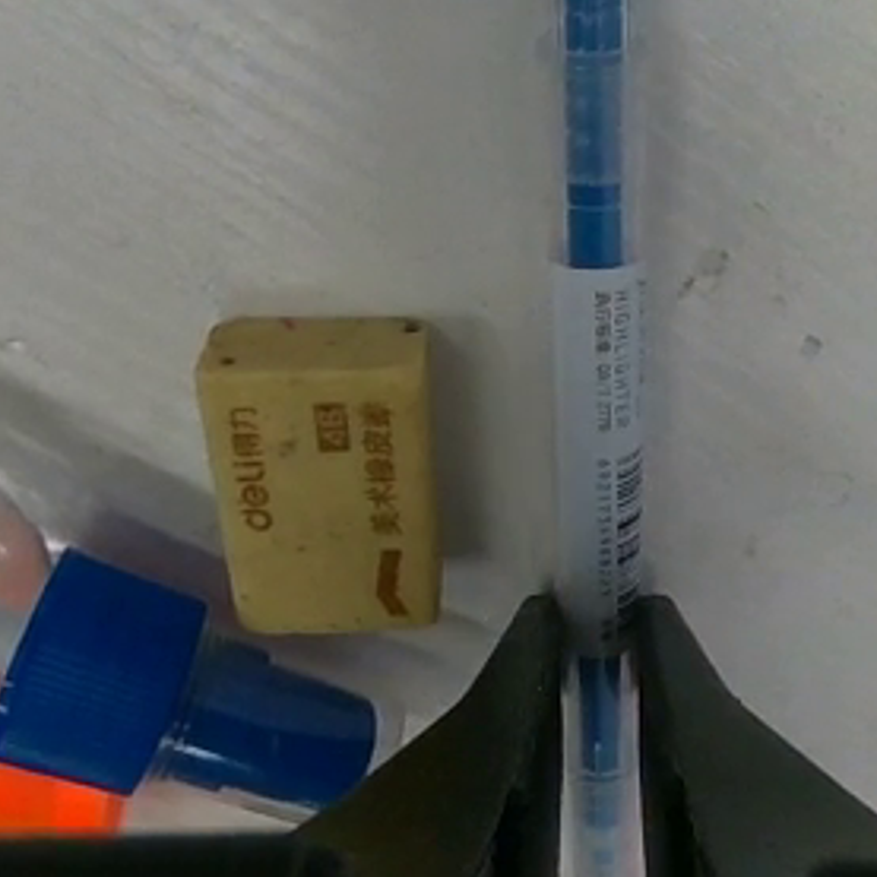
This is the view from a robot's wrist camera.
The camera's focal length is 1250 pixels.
**Question:** In the real world, how wide is the blue cap near column 106, row 644?
**Answer:** Around 1.6 cm.

**Question:** how far is the yellow eraser near column 318, row 429 from the blue cap near column 106, row 644 in real life
**Answer:** Around 3.0 cm.

**Question:** gripper aperture needed for the yellow eraser?
**Answer:** Around 2.1 cm.

**Question:** Estimate the distance from the camera to the blue cap near column 106, row 644.
**Answer:** Around 12.3 cm.

**Question:** Give an estimate of the overall length of the yellow eraser.
**Answer:** Around 3.4 cm.

